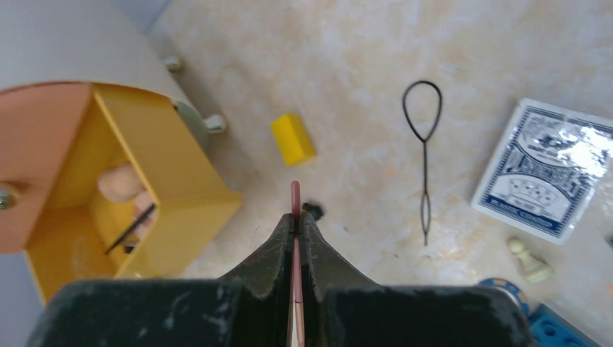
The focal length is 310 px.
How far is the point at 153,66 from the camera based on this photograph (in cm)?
32.7

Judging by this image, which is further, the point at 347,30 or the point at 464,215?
the point at 347,30

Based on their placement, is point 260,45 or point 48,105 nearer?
point 48,105

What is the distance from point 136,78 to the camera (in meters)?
0.278

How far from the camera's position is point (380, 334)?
0.099ft

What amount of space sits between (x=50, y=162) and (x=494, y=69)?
372 millimetres

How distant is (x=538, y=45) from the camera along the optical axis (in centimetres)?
23.5

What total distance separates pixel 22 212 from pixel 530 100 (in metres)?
0.428

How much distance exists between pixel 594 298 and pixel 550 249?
0.042 metres

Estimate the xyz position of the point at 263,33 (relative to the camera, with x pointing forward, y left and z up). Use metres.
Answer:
(0.368, 0.051, 0.168)

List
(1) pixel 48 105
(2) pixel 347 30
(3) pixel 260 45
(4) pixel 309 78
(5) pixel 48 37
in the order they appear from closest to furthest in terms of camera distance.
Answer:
(1) pixel 48 105, (5) pixel 48 37, (2) pixel 347 30, (4) pixel 309 78, (3) pixel 260 45

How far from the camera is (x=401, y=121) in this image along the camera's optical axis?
29.0cm

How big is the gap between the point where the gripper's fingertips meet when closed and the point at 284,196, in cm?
21.4

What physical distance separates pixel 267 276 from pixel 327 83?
11.06 inches

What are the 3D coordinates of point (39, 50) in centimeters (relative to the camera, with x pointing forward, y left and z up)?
(23.6, 20.4, 9.6)

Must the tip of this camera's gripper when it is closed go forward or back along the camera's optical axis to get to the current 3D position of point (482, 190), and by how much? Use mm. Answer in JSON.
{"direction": "forward", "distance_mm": 93}

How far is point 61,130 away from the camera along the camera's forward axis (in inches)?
9.55

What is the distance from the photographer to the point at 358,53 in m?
0.309

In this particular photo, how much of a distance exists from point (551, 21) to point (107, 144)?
42.3cm

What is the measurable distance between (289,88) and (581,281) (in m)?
0.309

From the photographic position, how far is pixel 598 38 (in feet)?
0.716

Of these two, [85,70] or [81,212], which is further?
[81,212]

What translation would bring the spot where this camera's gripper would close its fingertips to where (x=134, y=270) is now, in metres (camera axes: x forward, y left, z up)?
(0.087, 0.127, -0.052)

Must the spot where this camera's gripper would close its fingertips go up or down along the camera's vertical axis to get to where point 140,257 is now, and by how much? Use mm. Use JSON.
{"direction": "down", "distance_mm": 39}

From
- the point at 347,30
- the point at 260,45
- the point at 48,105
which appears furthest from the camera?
the point at 260,45

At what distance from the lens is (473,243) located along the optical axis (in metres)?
0.263

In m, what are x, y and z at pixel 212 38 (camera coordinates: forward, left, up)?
(0.412, 0.125, 0.181)
